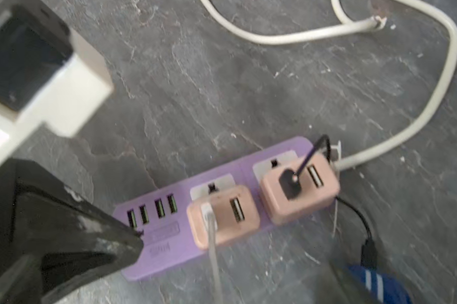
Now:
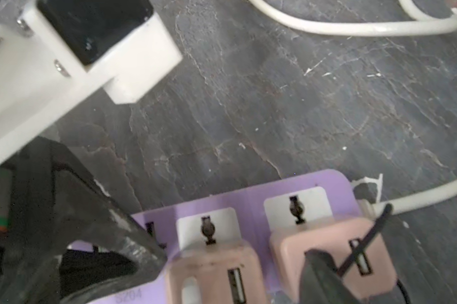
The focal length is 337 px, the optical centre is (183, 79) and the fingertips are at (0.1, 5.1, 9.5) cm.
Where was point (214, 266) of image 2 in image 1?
[220, 198]
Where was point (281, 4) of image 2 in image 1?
[251, 28]
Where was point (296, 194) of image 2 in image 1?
[275, 158]
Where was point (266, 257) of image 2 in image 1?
[258, 202]
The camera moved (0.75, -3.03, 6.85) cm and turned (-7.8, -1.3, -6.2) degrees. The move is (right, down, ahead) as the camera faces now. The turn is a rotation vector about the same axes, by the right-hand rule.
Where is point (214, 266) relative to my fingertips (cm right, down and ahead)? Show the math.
In image 1: (220, 198)
Lens distortion: small
Corrected for the turn = (220, 198) rotated by (7.8, 1.3, 6.2) degrees = (216, 152)
Parallax in y = 152 - 266 = -114 px
Pixels from centre = 152 - 79 = 73 px
Depth = (focal length * move down - pixels from centre * move ahead) / parallax = (337 * (-3.03) - 73 * 6.85) / (-114) = (-1021.11 - 500.05) / (-114) = -1521.16 / (-114) = 13.3 cm
Right of the camera ≈ 1.3 cm
Down from the camera ≈ 6.9 cm
Offset = (right, down, depth) - fingertips = (1.3, 6.9, 13.3) - (0.1, 5.1, 9.5) = (1.2, 1.8, 3.8) cm
Would the fingertips close on that exact spot? no
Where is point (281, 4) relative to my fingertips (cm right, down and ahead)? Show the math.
In image 1: (251, 28)
Lens distortion: small
Corrected for the turn = (251, 28) rotated by (7.8, 1.3, 6.2) degrees = (269, -12)
Parallax in y = -12 - 4 = -16 px
Pixels from centre = -12 - 79 = -91 px
Depth = (focal length * move down - pixels from centre * move ahead) / parallax = (337 * (-3.03) - (-91) * 6.85) / (-16) = (-1021.11 - (-623.35)) / (-16) = -397.76 / (-16) = 24.9 cm
Right of the camera ≈ 7.2 cm
Down from the camera ≈ -5.2 cm
Offset = (right, down, depth) - fingertips = (7.2, -5.2, 24.9) - (0.1, 5.1, 9.5) = (7.1, -10.3, 15.4) cm
Would the fingertips close on that exact spot? no
